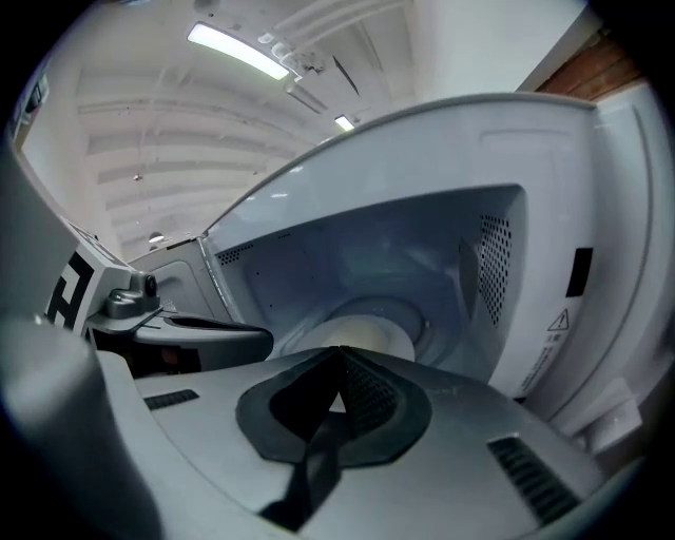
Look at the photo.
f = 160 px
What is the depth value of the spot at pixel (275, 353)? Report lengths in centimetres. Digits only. 23.4
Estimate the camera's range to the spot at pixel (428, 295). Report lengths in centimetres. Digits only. 27.1
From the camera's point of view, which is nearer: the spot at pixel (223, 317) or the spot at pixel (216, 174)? spot at pixel (223, 317)
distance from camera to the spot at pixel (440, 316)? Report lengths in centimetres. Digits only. 21.6
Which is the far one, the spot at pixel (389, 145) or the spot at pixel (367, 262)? spot at pixel (367, 262)
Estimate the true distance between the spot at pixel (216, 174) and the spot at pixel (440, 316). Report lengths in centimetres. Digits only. 528.2
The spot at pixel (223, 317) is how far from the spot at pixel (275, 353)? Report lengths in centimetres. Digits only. 10.2
